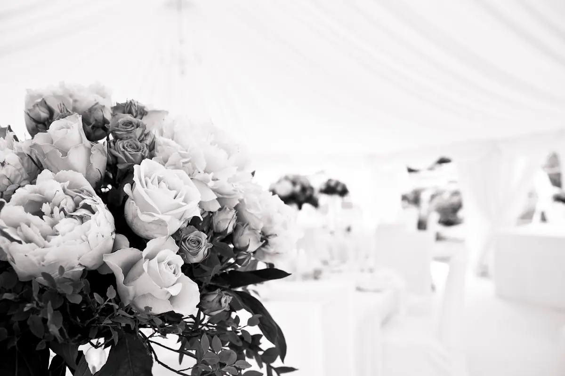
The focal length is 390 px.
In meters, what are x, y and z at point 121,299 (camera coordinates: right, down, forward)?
(-0.19, 0.13, 0.46)

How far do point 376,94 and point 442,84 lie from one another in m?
0.80

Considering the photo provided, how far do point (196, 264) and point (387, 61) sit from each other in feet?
11.5

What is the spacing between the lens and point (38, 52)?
3.35 metres

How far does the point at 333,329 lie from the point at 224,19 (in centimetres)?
323

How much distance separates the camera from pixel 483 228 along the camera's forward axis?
5.95 metres

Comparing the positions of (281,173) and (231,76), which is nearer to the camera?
(231,76)

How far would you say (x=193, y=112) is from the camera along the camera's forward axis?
5945mm

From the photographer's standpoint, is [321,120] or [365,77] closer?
[365,77]

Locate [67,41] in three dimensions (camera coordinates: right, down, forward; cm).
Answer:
(-187, -128, 340)

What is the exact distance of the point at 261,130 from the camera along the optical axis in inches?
270

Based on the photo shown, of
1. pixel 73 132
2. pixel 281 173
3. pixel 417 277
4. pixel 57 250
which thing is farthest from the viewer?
pixel 281 173

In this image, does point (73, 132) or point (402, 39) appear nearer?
point (73, 132)

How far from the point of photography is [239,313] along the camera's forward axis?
1.08 meters

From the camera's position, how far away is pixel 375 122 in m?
5.57

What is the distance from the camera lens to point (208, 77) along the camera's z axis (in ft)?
16.9

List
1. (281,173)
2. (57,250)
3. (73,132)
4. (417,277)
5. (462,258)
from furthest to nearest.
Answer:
1. (281,173)
2. (417,277)
3. (462,258)
4. (73,132)
5. (57,250)

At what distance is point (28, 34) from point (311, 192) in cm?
388

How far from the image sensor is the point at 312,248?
148 inches

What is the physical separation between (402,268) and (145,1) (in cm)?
342

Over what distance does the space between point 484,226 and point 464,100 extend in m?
2.52

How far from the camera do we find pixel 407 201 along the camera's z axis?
31.1ft

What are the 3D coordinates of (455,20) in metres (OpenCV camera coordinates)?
(1.27, -1.23, 2.88)
